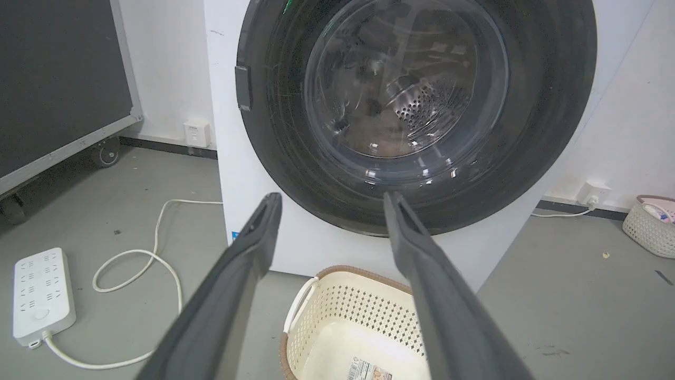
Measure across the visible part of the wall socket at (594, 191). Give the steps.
True span ≈ 11.5 cm
Edges: (586, 205), (600, 181)
Span in pixels = √((600 − 586)² + (205 − 181)²) = 28 px
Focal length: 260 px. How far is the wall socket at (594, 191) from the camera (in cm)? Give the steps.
Distance from the camera = focal length × true span / span in pixels = 260 × 11.5 / 28 = 106.8 cm
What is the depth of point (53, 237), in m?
0.69
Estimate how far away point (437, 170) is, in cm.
46.7
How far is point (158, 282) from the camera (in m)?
0.62
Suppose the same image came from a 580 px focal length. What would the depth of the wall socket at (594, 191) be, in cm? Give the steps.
Distance from the camera = focal length × true span / span in pixels = 580 × 11.5 / 28 = 238.2 cm
